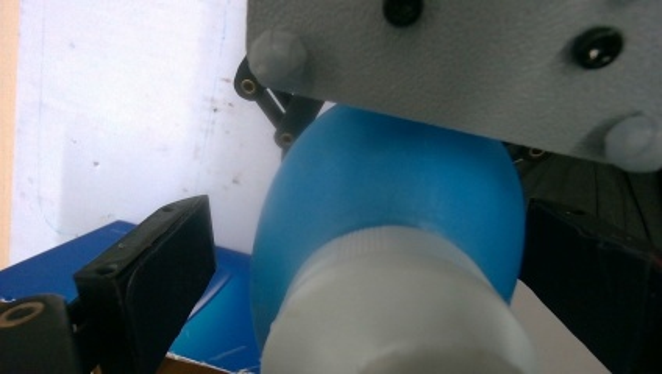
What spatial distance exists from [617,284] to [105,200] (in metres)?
0.438

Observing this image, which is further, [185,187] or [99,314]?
[185,187]

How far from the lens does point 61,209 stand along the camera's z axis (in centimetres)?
38.2

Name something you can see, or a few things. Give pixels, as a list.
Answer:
- white screw cap [391,310]

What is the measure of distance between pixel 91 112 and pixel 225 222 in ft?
0.592

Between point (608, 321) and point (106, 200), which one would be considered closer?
point (608, 321)

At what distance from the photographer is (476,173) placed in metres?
0.074

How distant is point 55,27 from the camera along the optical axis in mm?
336

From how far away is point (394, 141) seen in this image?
73 mm

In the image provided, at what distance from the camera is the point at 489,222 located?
0.074 meters

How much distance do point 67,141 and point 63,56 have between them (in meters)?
0.086

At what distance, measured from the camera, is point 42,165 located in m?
0.371

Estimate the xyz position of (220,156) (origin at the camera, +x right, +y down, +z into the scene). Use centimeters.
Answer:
(-11.6, -3.3, 35.7)

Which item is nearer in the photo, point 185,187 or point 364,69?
point 364,69

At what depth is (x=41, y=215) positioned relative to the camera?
0.386m

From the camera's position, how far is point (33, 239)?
1.291 ft

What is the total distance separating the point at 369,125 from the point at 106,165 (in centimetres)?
38.6

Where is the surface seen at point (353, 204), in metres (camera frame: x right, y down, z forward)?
(0.005, 0.004, 0.069)
